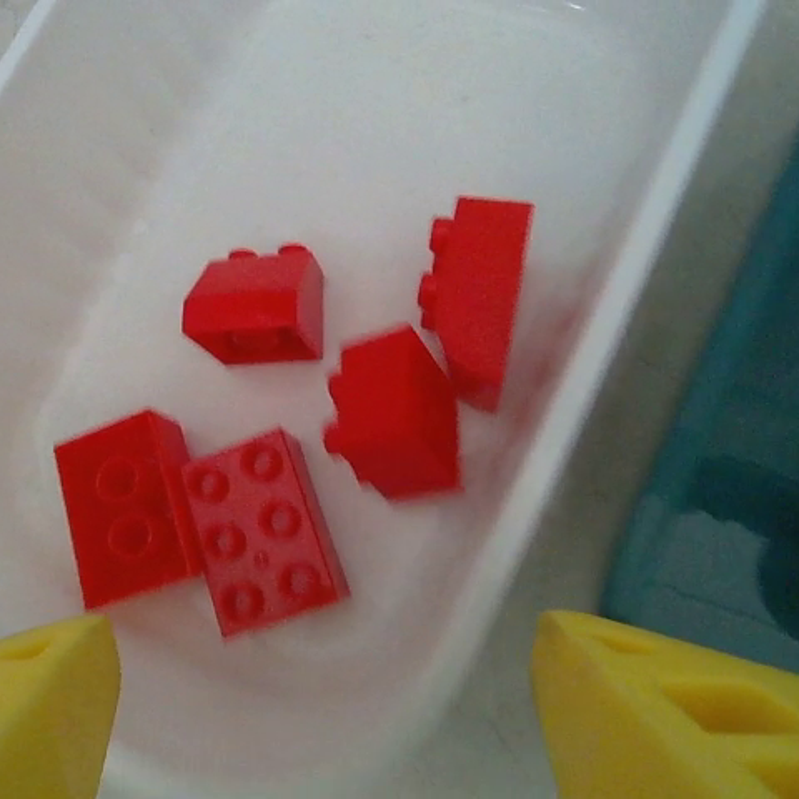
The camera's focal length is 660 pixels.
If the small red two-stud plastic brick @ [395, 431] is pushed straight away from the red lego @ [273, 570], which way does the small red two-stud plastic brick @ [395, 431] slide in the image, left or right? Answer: right
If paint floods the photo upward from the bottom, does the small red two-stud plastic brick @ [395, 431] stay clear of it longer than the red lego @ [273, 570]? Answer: yes
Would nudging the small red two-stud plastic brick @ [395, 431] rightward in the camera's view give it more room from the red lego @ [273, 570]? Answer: yes
